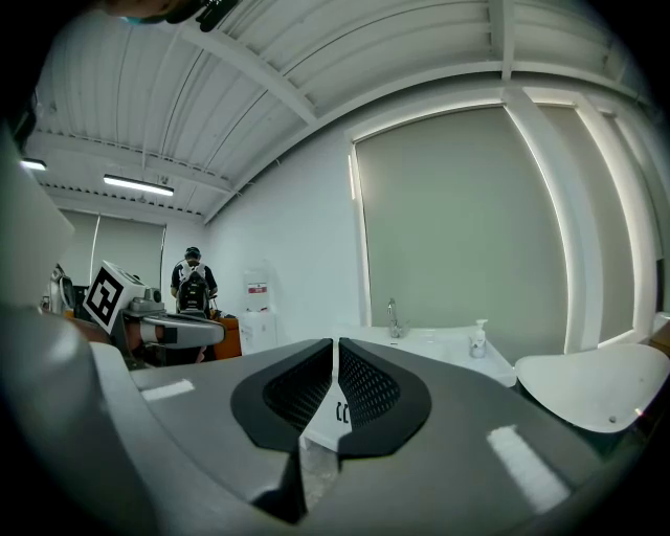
Pixel (300, 205) has a depth from the camera of 1.5 m.
Pixel (221, 249) has a depth from the camera of 2.7 m.
Pixel (423, 246) has a depth from the camera of 1.0 m.
Pixel (373, 291) has a depth from the camera of 1.2 m.
Pixel (191, 219) has a depth from the camera of 3.0 m.
